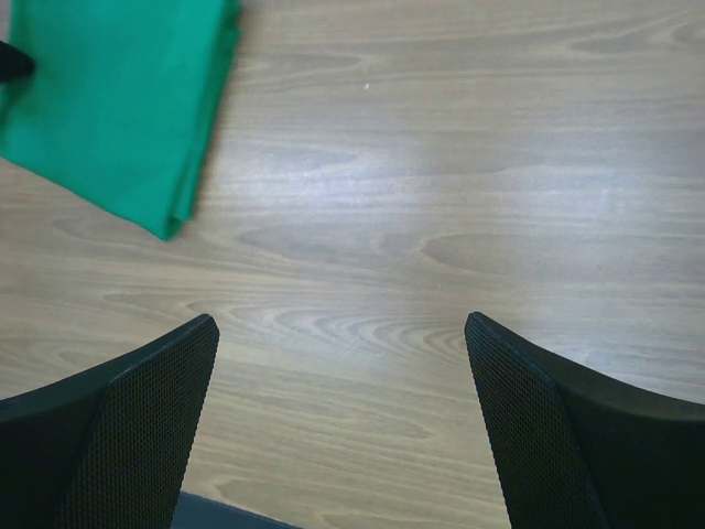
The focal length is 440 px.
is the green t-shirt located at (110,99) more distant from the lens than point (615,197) yes
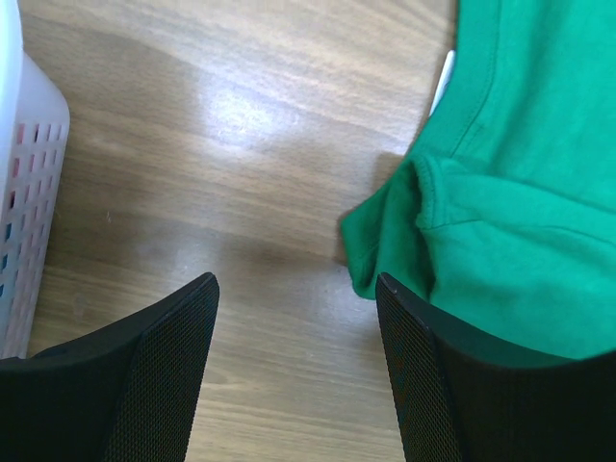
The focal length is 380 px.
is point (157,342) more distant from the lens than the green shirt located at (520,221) no
